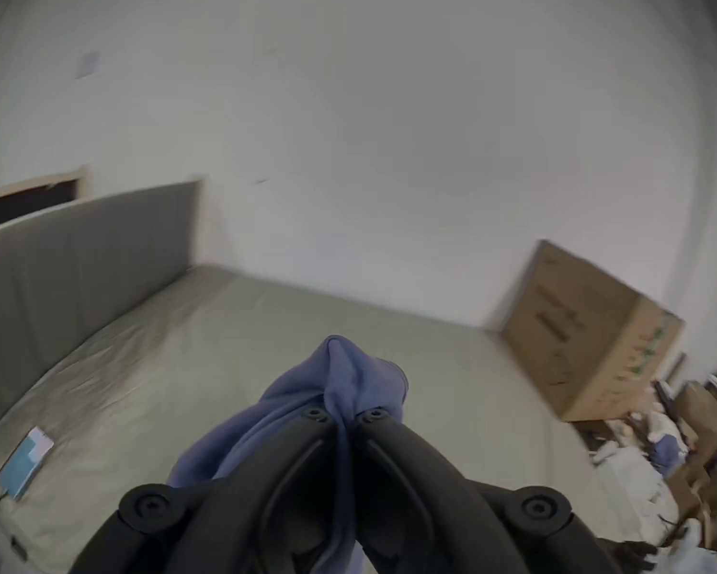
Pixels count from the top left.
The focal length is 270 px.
[request] Is point column 289, row 335 further back in the scene than point column 488, row 213?
[1] Yes [2] No
[reply] [2] No
[request] What's the 3D distance point column 488, row 213 to point column 289, row 335?
[1] 0.919 meters [2] 1.879 meters
[reply] [1] 0.919 meters
[request] How much distance separates the camera from point column 180, row 188?
[1] 0.835 meters [2] 1.703 meters [3] 7.081 meters [4] 3.473 meters
[reply] [1] 0.835 meters
[request] Is it more than 0.9 meters from the camera to point column 517, row 476?
[1] Yes [2] No
[reply] [2] No
[request] Range to point column 171, row 99?
[1] 0.833 meters [2] 0.443 meters
[reply] [1] 0.833 meters
